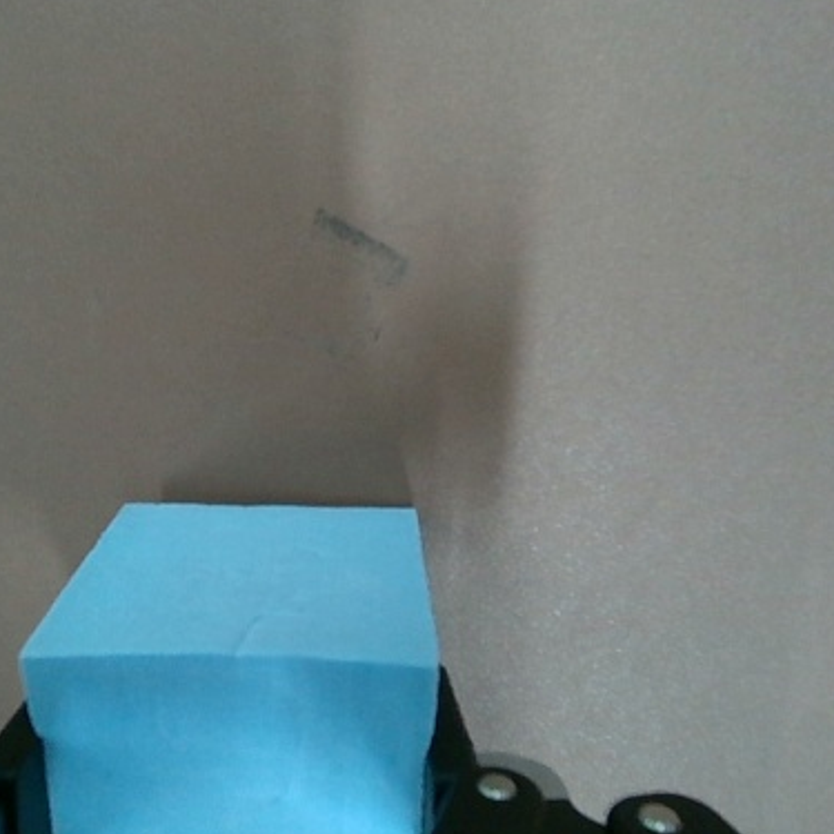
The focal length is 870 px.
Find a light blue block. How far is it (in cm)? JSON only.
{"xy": [232, 663], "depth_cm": 11.8}
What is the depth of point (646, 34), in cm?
14.8
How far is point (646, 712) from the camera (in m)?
0.182
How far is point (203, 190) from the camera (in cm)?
16.3
